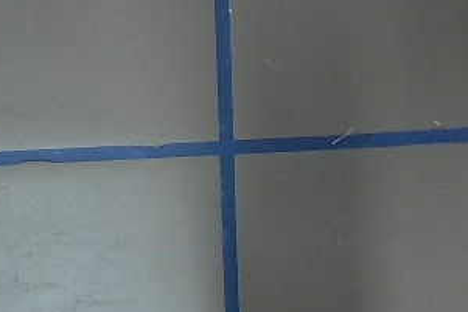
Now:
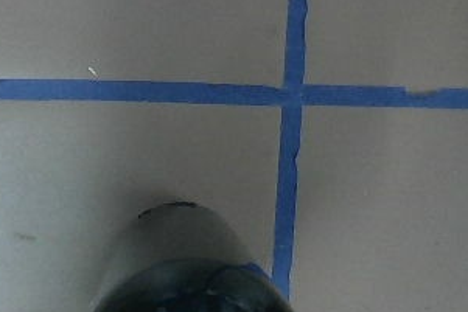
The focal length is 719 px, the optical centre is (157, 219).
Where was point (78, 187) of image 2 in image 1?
[428, 205]
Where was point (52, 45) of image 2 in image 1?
[408, 107]
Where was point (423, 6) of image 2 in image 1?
out of view
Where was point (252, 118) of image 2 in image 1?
out of view
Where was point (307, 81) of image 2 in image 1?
out of view
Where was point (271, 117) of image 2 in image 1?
out of view
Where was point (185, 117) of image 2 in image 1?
out of view
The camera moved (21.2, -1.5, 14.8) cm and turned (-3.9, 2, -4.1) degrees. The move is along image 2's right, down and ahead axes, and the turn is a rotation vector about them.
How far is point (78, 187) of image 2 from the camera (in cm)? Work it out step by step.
Match in image 1: (428, 205)
Lens distortion: small
Without the rotation = (428, 205) rotated by (3.9, -2, 4.1) degrees = (402, 175)
Disparity in x = 402 − 78 = 324 px
Pixels from centre = 402 − 157 = 245 px
Depth = (focal length × move right − pixels from centre × move ahead) ÷ disparity = (719 × 21.2 − 245 × 14.8) ÷ 324 = (15242.8 − 3626) ÷ 324 = 11616.8 ÷ 324 = 35.9 cm
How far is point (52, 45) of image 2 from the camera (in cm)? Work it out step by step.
Match in image 1: (408, 107)
Lens distortion: small
Without the rotation = (408, 107) rotated by (3.9, -2, 4.1) degrees = (392, 75)
Disparity in x = 392 − 52 = 340 px
Pixels from centre = 392 − 157 = 235 px
Depth = (focal length × move right − pixels from centre × move ahead) ÷ disparity = (719 × 21.2 − 235 × 14.8) ÷ 340 = (15242.8 − 3478) ÷ 340 = 11764.8 ÷ 340 = 34.6 cm
